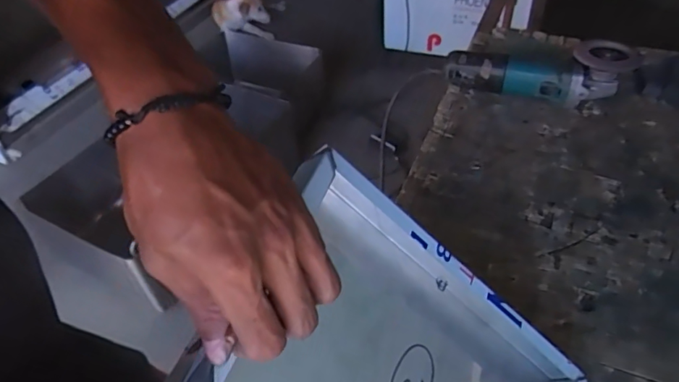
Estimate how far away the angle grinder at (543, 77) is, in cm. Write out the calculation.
Edges: (445, 76), (642, 60)
Real span ≈ 31.7 cm
Span in the image = sqrt((642 - 445)^2 + (76 - 60)^2) = 198 px
Focal length ≈ 500 px
Distance from the camera = focal length * real span / span in the image = 500 * 31.7 / 198 = 80.1 cm
